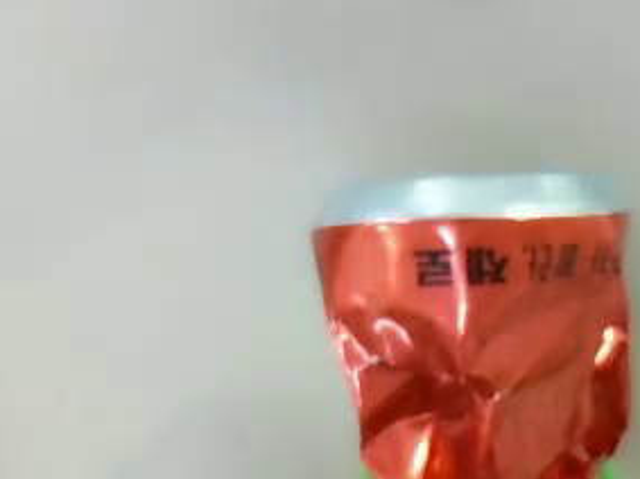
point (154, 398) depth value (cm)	24
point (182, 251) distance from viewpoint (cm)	24
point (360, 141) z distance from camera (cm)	23
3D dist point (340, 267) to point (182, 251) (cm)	13
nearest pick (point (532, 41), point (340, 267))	point (340, 267)
